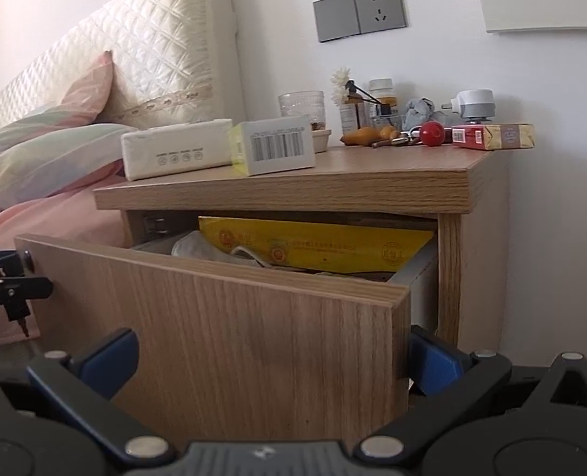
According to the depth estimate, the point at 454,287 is 24.1 centimeters from the camera.
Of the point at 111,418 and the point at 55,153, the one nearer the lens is the point at 111,418.
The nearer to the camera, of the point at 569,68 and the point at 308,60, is the point at 569,68.
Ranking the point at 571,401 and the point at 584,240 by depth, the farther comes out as the point at 584,240.
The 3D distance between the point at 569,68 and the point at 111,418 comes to 69.4 centimeters.
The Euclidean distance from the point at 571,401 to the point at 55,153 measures 65.9 centimeters.
